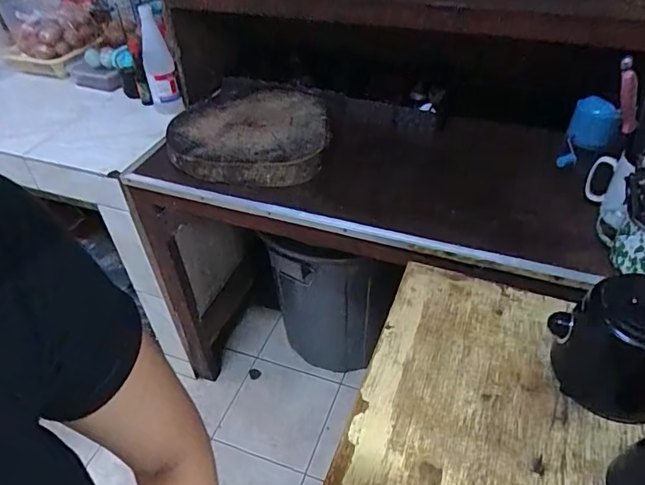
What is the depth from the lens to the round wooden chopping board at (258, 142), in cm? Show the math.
Edge pixels: (166, 136), (331, 136)
Real size across the view ≈ 36.2 cm
Size in the image = 331 − 166 = 165 px
Focal length ≈ 490 px
Distance from the camera = focal length × real size ÷ size in the image = 490 × 36.2 ÷ 165 = 107.5 cm
